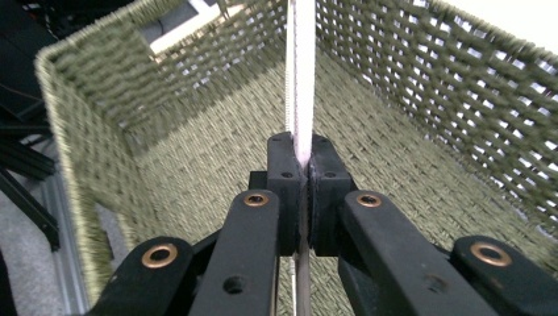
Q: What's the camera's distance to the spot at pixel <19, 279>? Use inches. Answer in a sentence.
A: Measured from the camera, the spot at pixel <19, 279> is 37.5 inches away.
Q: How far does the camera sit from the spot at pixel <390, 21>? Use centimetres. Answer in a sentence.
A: Seen from the camera, the spot at pixel <390, 21> lies at a depth of 22.6 centimetres.
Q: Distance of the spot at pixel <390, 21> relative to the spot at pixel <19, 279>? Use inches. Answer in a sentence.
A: A string stretched from the spot at pixel <19, 279> to the spot at pixel <390, 21> would measure 51.5 inches.
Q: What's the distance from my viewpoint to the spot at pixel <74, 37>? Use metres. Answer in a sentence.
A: In camera coordinates, the spot at pixel <74, 37> has a depth of 0.243 metres.
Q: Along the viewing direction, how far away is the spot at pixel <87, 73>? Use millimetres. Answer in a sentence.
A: The camera is separated from the spot at pixel <87, 73> by 265 millimetres.
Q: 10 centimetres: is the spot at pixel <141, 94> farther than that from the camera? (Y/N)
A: Y
